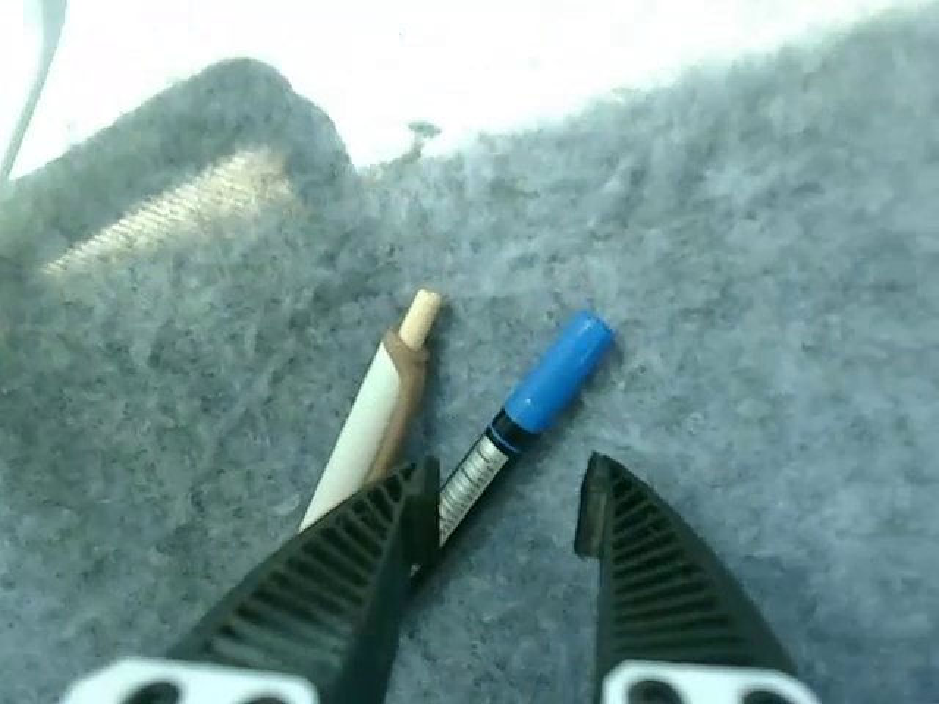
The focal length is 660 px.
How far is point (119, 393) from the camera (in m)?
0.167
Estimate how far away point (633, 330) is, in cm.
13.3
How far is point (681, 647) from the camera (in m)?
0.082
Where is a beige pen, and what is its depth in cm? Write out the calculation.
Position in the image: (373, 427)
Endpoints: (352, 404), (407, 428)
Size in the image = sqrt((407 - 352)^2 + (428 - 404)^2) = 60 px
Actual size ≈ 1.3 cm
Distance from the camera = focal length * actual size / size in the image = 660 * 1.3 / 60 = 14.3 cm
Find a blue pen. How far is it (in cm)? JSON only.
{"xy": [536, 395], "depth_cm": 13.1}
